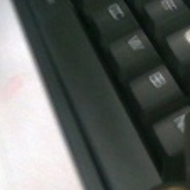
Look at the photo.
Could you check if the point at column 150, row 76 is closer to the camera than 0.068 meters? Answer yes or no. no
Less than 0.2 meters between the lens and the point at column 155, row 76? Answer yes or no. yes
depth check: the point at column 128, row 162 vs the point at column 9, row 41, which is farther the point at column 9, row 41
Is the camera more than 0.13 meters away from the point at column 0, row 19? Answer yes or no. yes
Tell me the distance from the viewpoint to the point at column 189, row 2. 0.141 meters
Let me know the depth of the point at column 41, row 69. 0.153 meters
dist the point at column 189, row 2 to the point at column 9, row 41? 0.089 meters
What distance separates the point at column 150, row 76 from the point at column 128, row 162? 0.031 meters
